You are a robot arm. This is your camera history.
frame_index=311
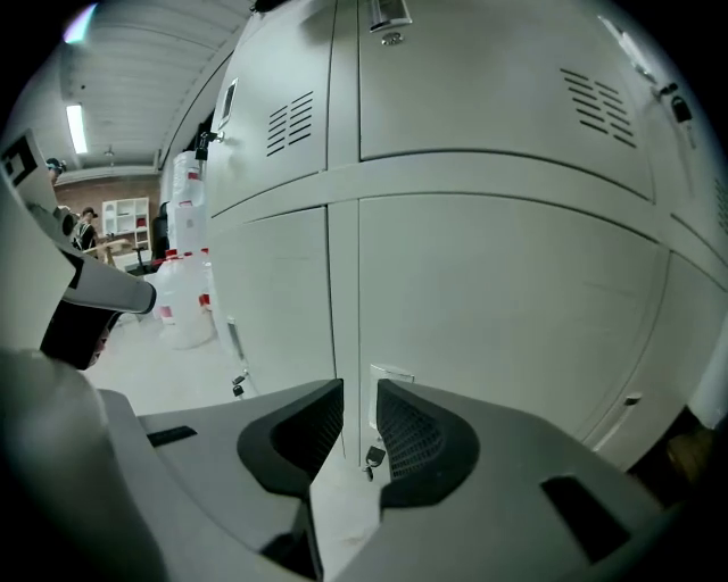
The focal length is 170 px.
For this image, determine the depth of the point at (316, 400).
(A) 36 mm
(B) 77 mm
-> B
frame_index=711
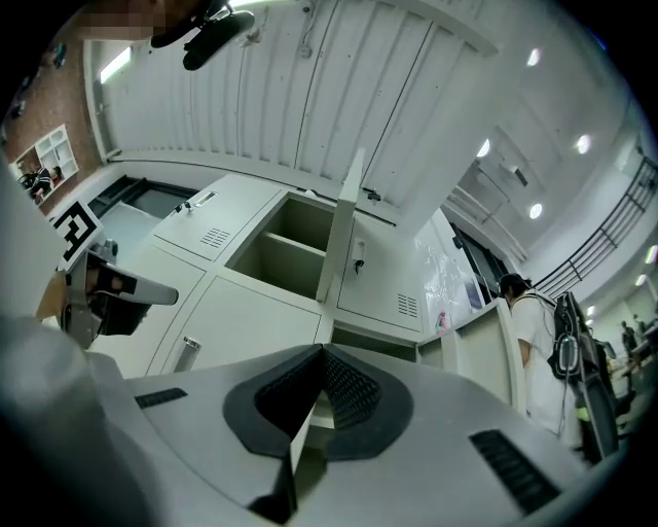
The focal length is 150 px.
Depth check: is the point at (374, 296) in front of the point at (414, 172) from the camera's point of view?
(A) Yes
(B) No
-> A
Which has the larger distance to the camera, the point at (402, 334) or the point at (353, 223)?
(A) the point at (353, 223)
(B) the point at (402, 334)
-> A
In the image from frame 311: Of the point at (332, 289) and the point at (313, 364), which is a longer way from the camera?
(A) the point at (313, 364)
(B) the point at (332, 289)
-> A
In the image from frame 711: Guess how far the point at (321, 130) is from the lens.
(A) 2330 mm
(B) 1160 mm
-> B
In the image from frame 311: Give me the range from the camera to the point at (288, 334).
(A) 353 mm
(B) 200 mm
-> B
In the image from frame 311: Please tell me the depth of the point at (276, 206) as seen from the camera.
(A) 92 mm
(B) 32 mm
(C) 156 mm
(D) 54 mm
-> C
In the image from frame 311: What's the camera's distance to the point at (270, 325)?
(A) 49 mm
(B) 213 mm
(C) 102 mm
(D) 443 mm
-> B
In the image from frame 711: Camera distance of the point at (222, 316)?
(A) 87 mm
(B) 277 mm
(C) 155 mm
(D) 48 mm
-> B
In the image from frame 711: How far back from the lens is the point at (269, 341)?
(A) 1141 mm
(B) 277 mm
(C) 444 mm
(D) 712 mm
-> B
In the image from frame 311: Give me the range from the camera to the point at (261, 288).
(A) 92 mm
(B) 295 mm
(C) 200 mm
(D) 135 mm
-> C
